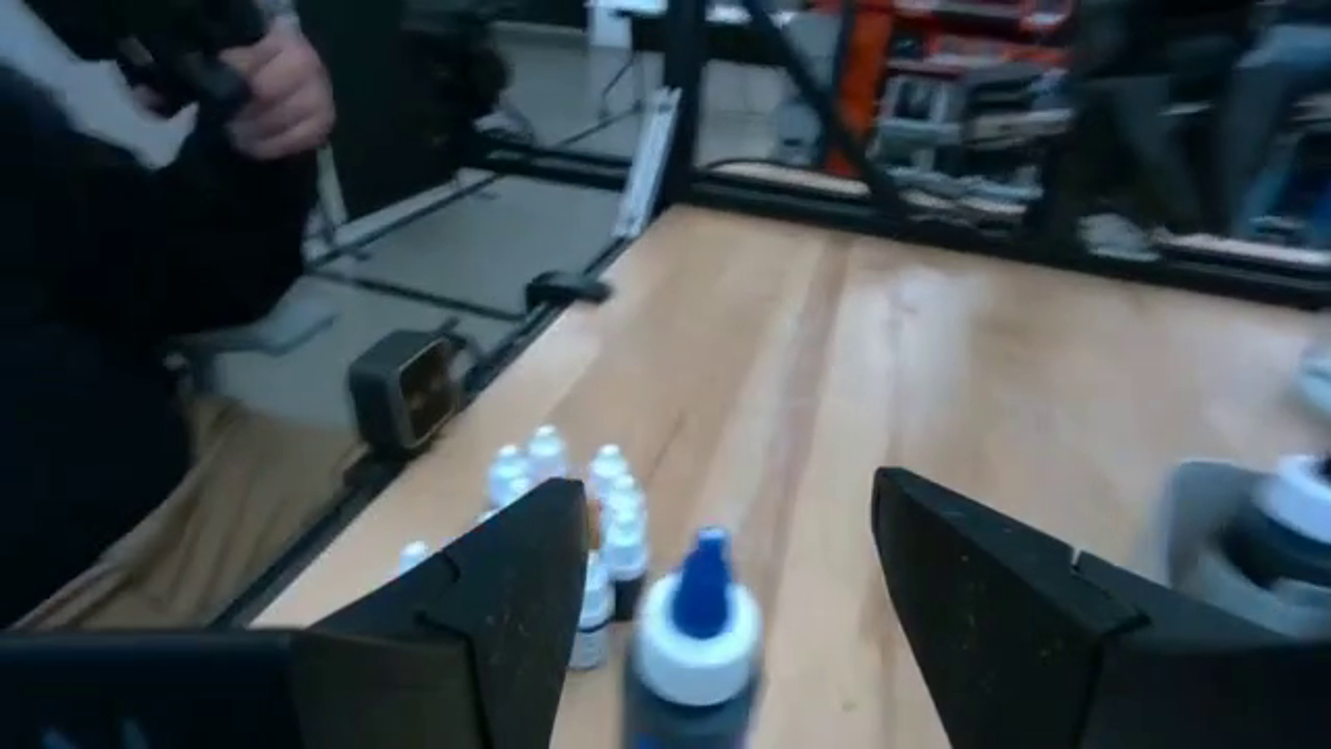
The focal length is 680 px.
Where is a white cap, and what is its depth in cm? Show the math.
Pixel: (1296, 492)
Endpoints: (1293, 456), (1293, 531)
Size in the image = 531 − 456 = 75 px
Actual size ≈ 2.3 cm
Depth = focal length × actual size / size in the image = 680 × 2.3 / 75 = 20.9 cm
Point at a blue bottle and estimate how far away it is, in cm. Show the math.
Pixel: (695, 668)
Endpoints: (635, 638), (760, 638)
Size in the image = 760 − 635 = 125 px
Actual size ≈ 2.8 cm
Depth = focal length × actual size / size in the image = 680 × 2.8 / 125 = 15.2 cm
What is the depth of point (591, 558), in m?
0.236
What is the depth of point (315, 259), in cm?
238.2
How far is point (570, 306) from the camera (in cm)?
48.4
